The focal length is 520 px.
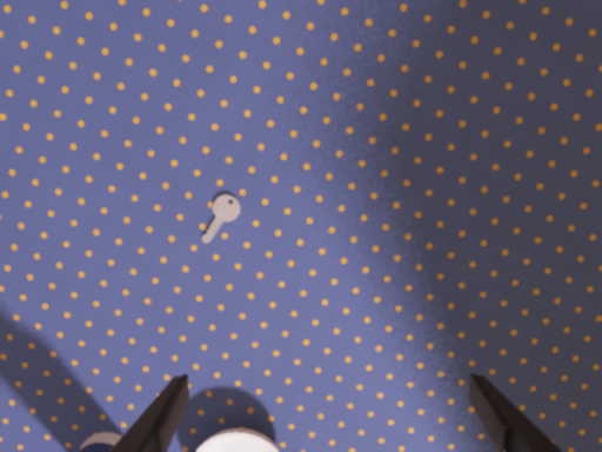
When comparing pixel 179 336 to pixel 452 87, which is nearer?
pixel 452 87

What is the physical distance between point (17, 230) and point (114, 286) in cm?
9.2

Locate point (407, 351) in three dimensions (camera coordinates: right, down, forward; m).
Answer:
(0.091, 0.108, 0.448)

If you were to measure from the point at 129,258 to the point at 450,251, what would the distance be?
0.874ft

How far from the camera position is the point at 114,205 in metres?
0.43

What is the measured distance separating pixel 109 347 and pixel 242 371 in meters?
0.12

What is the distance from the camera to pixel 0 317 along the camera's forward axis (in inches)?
17.65

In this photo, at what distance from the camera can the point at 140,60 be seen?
1.323 ft

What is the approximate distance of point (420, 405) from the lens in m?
0.46

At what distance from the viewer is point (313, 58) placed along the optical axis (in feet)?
1.31

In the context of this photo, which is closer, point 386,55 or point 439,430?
point 386,55

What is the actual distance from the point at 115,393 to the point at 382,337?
9.45 inches

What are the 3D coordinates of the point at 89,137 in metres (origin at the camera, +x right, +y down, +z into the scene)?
(-0.168, -0.071, 0.416)

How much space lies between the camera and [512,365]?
44.9 cm

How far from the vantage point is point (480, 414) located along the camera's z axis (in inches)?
6.19

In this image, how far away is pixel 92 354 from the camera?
0.45 m
